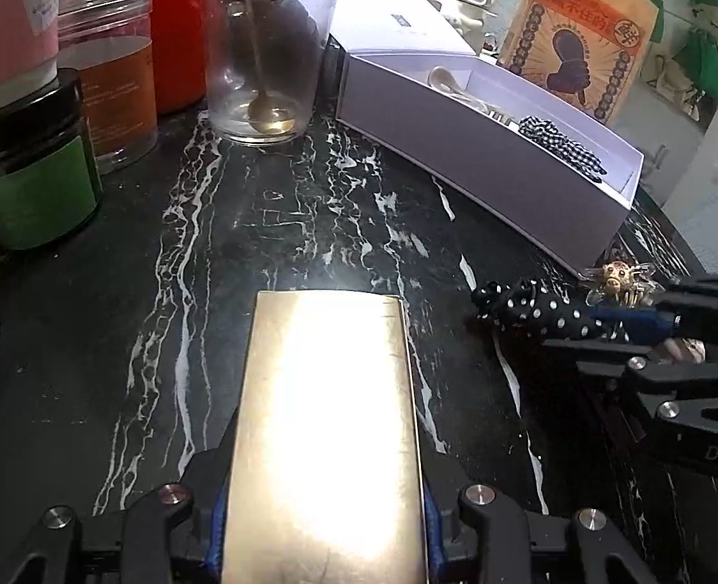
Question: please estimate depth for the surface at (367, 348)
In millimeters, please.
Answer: 104 mm

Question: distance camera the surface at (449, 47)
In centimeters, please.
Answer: 35.1 cm

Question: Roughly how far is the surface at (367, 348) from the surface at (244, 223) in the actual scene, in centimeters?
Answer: 11.7 cm

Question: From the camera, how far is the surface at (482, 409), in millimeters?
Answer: 147 mm

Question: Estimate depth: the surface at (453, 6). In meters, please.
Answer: 0.477 m

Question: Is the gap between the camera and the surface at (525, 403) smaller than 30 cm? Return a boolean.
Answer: true

